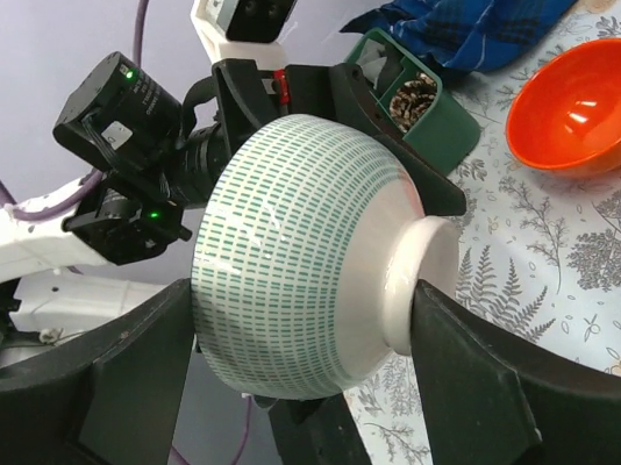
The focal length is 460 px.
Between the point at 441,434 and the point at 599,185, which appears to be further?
the point at 599,185

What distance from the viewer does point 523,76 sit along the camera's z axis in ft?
1.548

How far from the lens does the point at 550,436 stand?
2.51 inches

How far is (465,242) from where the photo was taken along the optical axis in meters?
0.451

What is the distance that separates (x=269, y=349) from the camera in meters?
0.139

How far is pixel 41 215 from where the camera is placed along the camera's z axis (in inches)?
14.42

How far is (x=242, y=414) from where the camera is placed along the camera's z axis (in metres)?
0.655

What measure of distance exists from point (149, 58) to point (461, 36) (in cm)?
43.0

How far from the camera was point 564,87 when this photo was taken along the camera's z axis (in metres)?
0.379

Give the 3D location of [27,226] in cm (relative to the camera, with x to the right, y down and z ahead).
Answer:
(-23.4, -0.5, 37.2)

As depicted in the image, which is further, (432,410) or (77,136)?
(77,136)

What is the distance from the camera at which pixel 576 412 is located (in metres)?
0.057

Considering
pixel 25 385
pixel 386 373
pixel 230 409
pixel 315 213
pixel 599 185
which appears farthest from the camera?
pixel 230 409

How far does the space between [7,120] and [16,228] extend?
0.365 meters

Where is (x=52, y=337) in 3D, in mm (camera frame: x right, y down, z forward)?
(-283, 116, 496)

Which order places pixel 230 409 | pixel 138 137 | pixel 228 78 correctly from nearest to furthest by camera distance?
pixel 228 78 < pixel 138 137 < pixel 230 409

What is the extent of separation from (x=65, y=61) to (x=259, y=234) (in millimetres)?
632

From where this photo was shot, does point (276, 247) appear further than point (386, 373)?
No

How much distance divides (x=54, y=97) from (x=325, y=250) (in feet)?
2.143

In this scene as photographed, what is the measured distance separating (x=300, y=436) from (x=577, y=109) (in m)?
0.441

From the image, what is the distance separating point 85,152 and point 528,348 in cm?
28.6

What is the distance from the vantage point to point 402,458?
1.354 feet

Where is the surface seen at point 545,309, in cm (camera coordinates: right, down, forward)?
(18.7, 6.1, 36.2)
